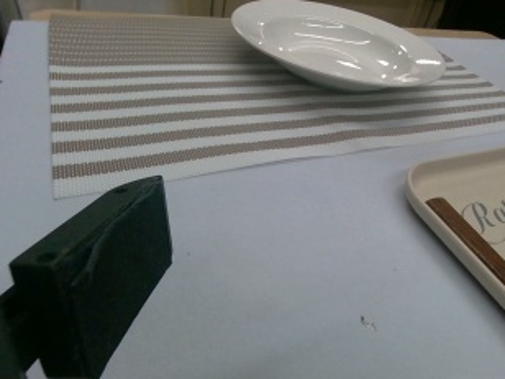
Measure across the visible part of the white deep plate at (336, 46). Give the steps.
Real size ≈ 19.7 cm
Edge pixels: (231, 17), (438, 76)
Size in pixels = √((438 - 231)² + (76 - 17)²) = 215 px
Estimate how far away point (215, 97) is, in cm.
27.9
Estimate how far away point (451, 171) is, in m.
0.257
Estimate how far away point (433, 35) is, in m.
0.632
